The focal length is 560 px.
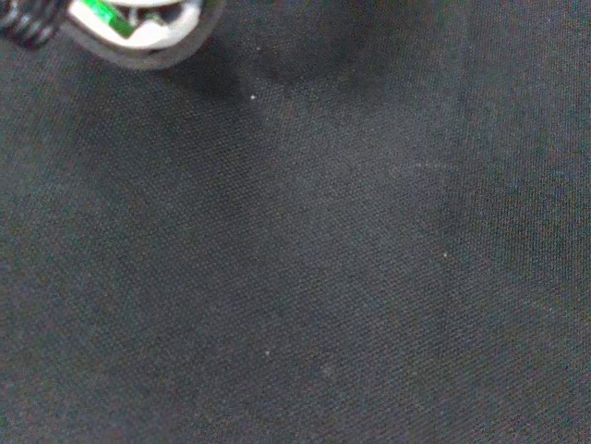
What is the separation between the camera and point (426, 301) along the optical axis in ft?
0.392

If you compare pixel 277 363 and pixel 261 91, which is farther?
pixel 261 91

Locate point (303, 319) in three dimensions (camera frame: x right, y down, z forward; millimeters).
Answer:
(1, 19, 113)

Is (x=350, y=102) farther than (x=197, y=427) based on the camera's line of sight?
Yes

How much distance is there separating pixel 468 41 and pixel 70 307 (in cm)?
11.4

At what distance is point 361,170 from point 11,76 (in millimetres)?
76

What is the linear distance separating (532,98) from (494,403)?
77 mm

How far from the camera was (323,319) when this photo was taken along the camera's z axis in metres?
0.114

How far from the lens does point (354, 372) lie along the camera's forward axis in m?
0.111

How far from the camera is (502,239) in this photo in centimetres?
12.9

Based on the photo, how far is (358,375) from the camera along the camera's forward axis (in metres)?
0.111

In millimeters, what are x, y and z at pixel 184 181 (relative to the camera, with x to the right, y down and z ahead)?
(-24, -9, 118)

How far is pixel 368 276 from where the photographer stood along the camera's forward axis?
119 millimetres

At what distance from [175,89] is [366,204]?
0.049 metres

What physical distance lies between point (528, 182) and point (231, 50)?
0.252 feet

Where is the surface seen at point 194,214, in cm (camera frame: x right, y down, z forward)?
(-2.1, -0.2, 11.6)

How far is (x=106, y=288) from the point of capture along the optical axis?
4.21 inches

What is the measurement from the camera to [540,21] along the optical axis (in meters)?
0.155

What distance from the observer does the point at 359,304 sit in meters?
0.116

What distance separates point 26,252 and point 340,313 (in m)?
0.061
